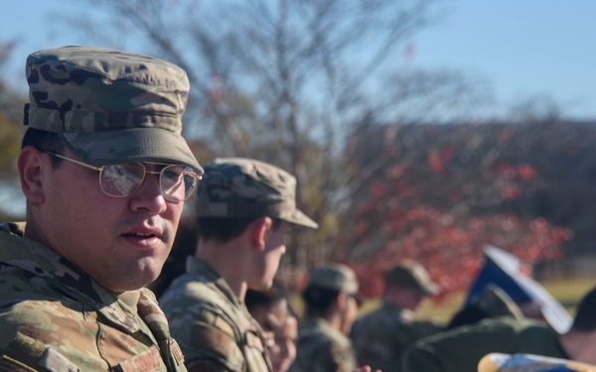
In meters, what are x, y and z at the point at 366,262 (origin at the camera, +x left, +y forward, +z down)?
(-0.75, 17.40, 0.84)

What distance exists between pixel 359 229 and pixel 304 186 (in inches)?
39.0

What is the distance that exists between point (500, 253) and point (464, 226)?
7.58 ft

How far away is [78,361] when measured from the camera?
3.24 metres

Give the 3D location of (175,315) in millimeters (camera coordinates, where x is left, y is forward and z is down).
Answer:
(430, 5559, 456)

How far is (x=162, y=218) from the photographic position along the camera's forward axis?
12.2 feet

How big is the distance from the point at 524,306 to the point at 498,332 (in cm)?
579

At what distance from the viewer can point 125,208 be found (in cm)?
360

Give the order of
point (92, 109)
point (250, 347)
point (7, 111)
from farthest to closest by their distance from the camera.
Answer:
point (7, 111), point (250, 347), point (92, 109)

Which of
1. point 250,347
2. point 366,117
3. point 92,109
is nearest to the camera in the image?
point 92,109

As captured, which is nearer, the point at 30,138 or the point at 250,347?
the point at 30,138

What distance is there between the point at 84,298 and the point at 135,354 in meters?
0.17

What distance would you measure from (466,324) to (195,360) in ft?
20.8

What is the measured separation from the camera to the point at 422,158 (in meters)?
18.3

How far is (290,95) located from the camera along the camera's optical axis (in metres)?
16.7

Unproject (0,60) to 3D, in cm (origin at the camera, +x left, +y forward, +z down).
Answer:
(415, 2211, -176)

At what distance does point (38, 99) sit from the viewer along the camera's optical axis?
3.61m

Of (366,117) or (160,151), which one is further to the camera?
(366,117)

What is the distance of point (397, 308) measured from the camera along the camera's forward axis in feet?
42.0

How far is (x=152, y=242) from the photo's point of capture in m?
3.66

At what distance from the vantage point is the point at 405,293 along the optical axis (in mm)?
12931

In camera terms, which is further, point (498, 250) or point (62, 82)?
point (498, 250)

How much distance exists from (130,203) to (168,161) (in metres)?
0.14
